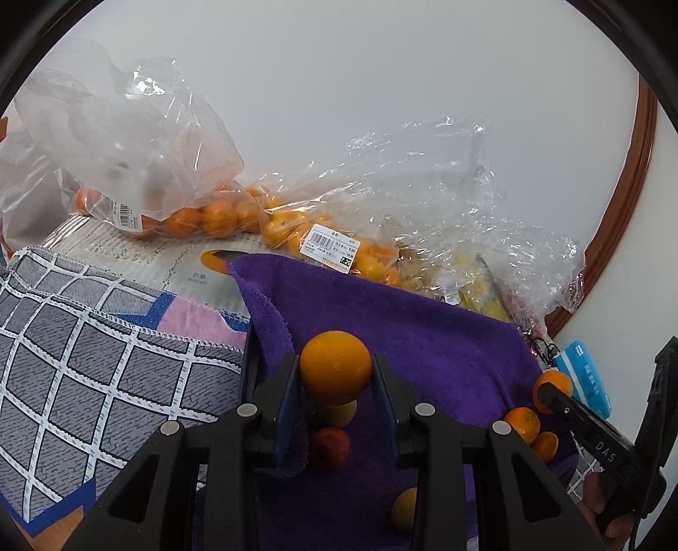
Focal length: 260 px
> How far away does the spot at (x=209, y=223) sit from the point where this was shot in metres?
0.238 m.
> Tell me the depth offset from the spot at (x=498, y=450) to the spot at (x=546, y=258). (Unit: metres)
0.202 m.
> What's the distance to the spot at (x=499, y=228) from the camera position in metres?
0.294 m.
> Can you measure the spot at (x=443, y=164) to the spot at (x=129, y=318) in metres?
0.336 m.
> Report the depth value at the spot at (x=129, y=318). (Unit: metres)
0.135 m.
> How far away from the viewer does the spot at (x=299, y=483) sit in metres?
0.109 m.
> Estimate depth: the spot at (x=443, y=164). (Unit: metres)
0.257 m.
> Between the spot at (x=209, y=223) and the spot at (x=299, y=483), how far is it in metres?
0.240 m.
